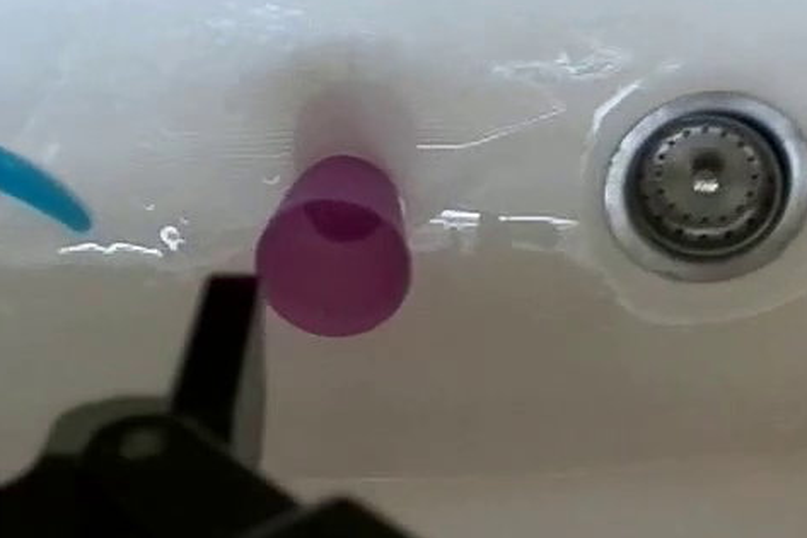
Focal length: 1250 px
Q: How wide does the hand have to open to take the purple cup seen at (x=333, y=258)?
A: The true width of the purple cup seen at (x=333, y=258) is 79 millimetres.
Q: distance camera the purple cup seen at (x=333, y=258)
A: The distance from the camera to the purple cup seen at (x=333, y=258) comes out to 655 millimetres.
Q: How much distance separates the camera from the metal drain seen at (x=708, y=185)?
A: The camera is separated from the metal drain seen at (x=708, y=185) by 682 millimetres.
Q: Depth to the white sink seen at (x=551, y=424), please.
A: Looking through the camera, the white sink seen at (x=551, y=424) is about 742 millimetres away.
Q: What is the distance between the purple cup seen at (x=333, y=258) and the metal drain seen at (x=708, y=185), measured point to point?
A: Straight-line distance, the purple cup seen at (x=333, y=258) to the metal drain seen at (x=708, y=185): 209 millimetres.
